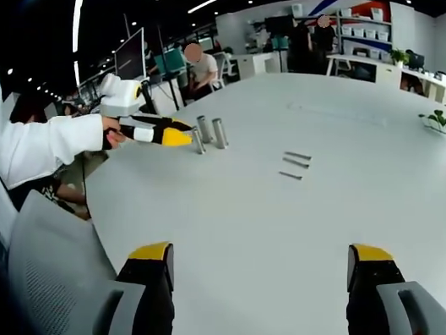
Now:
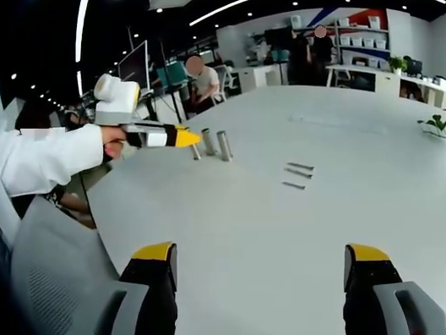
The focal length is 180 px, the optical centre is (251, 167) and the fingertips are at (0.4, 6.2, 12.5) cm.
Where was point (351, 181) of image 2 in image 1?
[350, 173]
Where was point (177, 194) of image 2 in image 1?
[173, 184]
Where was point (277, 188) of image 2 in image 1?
[274, 179]
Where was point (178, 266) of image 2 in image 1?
[175, 265]
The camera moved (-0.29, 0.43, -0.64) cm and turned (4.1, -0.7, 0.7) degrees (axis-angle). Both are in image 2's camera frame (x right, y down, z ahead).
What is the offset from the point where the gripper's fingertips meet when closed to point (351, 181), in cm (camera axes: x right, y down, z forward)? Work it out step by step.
In image 1: (350, 173)
Lens distortion: too large to triangulate
Depth by eye ≈ 27.1 cm
Right of the camera ≈ 17.0 cm
Down from the camera ≈ 2.3 cm
From the fingertips = (right, down, depth) − fingertips = (17.0, 2.3, 27.1) − (0.4, 6.2, 12.5) = (16.6, -3.9, 14.6) cm
Between the fingers? no
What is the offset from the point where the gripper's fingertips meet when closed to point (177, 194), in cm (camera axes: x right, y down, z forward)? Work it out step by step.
In image 1: (173, 184)
Lens distortion: small
Corrected for the turn = (173, 184) rotated by (-4.1, 0.7, -0.7) degrees = (175, 198)
Parallax in y = 198 − 194 = 4 px, too small to triangulate
Depth by eye ≈ 32.1 cm
Right of the camera ≈ -14.0 cm
Down from the camera ≈ 5.0 cm
From the fingertips = (right, down, depth) − fingertips = (-14.0, 5.0, 32.1) − (0.4, 6.2, 12.5) = (-14.4, -1.2, 19.6) cm
Between the fingers? no
